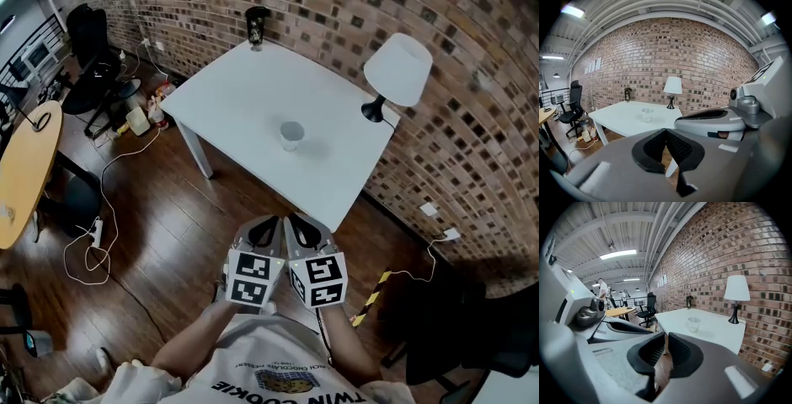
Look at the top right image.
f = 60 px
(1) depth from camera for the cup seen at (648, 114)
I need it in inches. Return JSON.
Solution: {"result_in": 14.1}
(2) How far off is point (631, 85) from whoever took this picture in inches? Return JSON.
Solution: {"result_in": 32.8}
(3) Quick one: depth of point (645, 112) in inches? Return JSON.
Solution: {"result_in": 13.9}
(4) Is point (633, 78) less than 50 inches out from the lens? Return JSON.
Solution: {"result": true}
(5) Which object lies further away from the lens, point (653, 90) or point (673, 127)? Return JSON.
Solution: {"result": "point (653, 90)"}
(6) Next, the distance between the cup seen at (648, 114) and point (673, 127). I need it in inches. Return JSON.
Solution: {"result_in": 7.3}
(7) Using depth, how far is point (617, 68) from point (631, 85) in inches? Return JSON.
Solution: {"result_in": 17.6}
